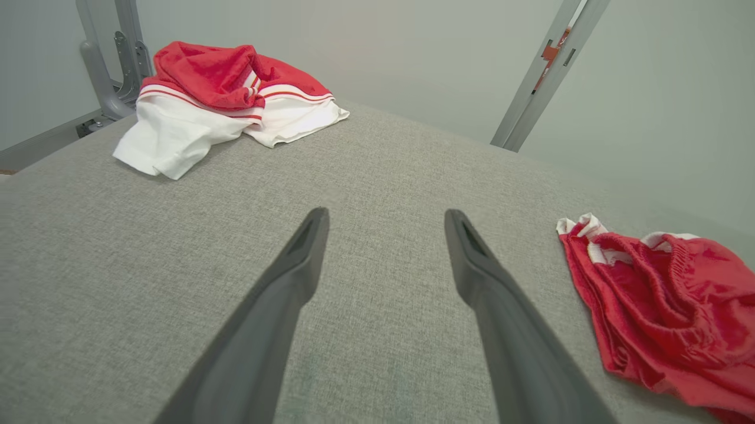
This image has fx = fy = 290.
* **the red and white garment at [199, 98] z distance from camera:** 0.273 m
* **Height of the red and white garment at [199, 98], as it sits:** 0.038 m
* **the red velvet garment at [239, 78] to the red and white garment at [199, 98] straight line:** 0.073 m
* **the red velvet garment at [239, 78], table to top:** 0.038 m
